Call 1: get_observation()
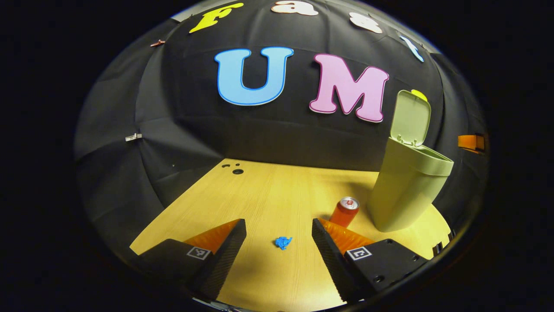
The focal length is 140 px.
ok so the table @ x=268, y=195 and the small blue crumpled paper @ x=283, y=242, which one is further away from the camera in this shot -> The table.
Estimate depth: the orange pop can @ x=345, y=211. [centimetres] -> Approx. 28.1 centimetres.
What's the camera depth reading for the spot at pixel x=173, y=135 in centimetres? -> Approx. 55.9 centimetres.
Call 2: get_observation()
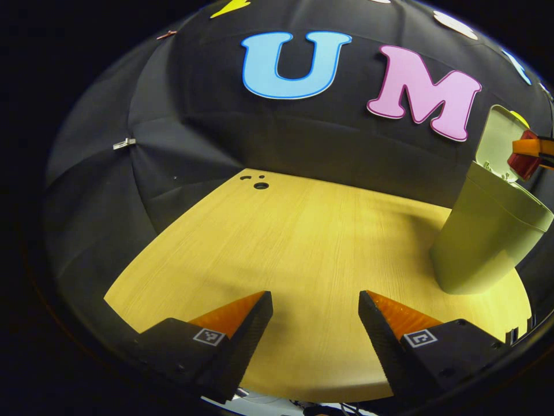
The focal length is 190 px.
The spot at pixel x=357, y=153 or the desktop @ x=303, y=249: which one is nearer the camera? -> The desktop @ x=303, y=249.
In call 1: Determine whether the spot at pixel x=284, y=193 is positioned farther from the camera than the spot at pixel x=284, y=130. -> No.
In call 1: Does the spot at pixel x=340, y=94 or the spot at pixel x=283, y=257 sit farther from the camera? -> The spot at pixel x=340, y=94.
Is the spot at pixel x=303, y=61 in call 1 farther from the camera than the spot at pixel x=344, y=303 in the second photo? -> Yes.
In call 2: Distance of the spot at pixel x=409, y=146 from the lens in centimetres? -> Approx. 42.4 centimetres.
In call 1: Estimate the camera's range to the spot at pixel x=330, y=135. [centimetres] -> Approx. 56.6 centimetres.
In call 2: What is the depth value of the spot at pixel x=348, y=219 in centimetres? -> Approx. 47.5 centimetres.
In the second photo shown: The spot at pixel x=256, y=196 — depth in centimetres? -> Approx. 57.1 centimetres.
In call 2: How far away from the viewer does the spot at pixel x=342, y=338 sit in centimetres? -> Approx. 20.7 centimetres.
